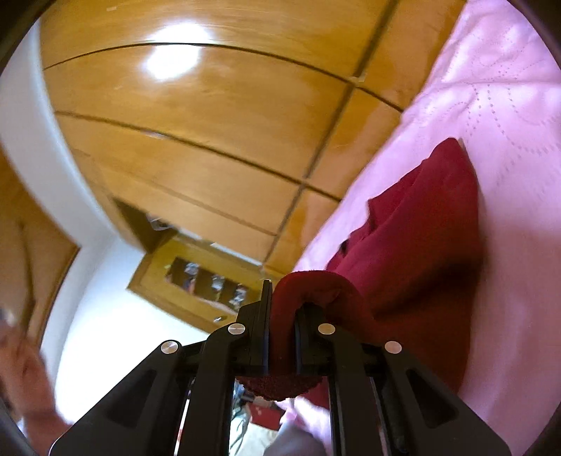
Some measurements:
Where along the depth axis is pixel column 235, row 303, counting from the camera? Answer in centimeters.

256.7 centimeters

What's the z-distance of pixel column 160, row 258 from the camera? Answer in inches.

97.8 inches

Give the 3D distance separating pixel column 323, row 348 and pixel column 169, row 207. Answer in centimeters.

125.6 centimeters

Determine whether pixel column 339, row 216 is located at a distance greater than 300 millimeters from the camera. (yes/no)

Yes

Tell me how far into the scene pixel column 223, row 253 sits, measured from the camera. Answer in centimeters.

277.9 centimeters

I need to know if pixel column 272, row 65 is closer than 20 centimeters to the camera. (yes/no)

No

